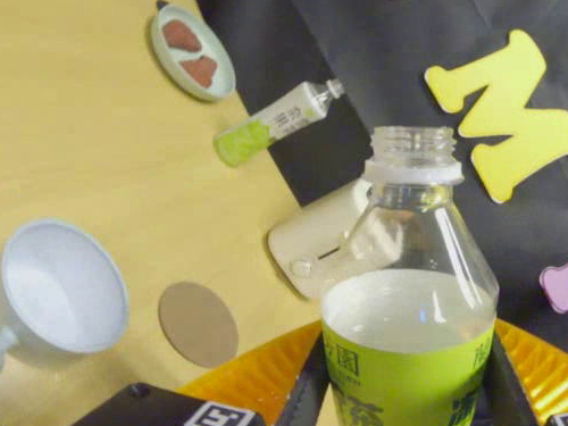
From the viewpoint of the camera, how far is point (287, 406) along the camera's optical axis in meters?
0.09

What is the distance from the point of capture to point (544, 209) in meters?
0.64

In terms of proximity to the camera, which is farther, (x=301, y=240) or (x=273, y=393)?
(x=301, y=240)

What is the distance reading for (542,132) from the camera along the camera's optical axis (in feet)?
1.96

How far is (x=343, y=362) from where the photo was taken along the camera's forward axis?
113 mm

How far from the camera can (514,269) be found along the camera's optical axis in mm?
689

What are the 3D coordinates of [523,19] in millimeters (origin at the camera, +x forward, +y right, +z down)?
(538, 465, -469)

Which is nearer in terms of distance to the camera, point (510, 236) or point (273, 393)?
point (273, 393)

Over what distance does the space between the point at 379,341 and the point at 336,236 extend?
1.175ft

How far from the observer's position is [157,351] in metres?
0.29

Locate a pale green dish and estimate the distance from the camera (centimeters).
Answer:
(192, 53), 57.3 centimeters

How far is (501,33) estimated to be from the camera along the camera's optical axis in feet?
1.84

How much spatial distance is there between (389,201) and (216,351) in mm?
317

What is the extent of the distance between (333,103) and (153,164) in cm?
39.8

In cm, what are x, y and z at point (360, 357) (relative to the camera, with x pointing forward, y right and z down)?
(10.6, 2.0, 5.3)

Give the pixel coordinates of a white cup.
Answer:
(60, 289)

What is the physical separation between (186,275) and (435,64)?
2.016 ft

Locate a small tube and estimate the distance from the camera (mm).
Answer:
(277, 123), 485 mm

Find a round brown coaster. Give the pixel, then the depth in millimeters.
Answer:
(199, 323), 363 millimeters

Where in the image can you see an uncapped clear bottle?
[407, 306]

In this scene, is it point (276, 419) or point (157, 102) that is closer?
point (276, 419)

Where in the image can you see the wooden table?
[16,102]

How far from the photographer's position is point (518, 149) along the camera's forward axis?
0.62 meters
